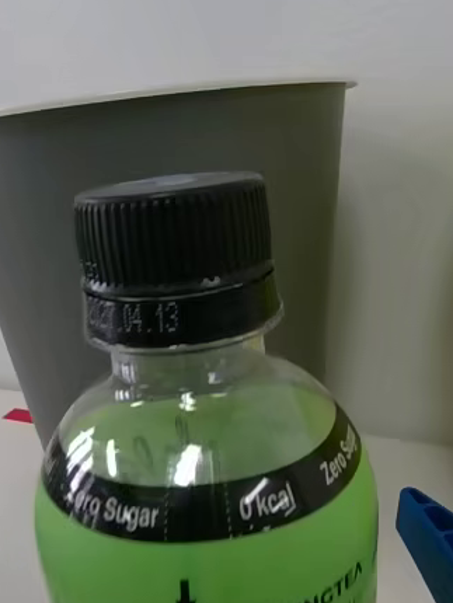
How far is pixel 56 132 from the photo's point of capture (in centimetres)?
19.9

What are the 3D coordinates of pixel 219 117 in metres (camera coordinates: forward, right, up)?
(0.201, -0.003, 0.065)

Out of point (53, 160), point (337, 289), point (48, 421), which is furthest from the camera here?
point (337, 289)

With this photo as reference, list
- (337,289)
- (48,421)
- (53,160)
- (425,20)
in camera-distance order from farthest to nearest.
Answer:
1. (337,289)
2. (425,20)
3. (48,421)
4. (53,160)

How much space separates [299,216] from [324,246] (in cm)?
3.4

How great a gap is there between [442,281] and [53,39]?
0.31 metres

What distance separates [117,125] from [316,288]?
123mm

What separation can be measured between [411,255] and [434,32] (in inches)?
4.87

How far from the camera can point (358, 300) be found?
0.38m

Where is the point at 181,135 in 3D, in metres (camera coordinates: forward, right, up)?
(0.200, -0.016, 0.058)

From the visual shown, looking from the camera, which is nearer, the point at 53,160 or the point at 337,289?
the point at 53,160

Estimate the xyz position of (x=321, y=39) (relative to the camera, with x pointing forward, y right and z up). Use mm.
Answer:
(334, 55, 151)

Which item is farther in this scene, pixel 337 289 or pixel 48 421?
pixel 337 289

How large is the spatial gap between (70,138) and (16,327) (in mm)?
100

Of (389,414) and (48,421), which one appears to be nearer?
(48,421)

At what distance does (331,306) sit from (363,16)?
175 millimetres

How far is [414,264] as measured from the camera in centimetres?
35.8

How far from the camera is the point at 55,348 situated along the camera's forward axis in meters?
0.24

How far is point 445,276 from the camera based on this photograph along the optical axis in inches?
13.95

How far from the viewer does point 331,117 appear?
0.24 metres

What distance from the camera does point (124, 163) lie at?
0.20 metres

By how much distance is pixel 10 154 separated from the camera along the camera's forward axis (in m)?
0.21

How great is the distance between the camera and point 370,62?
0.33m
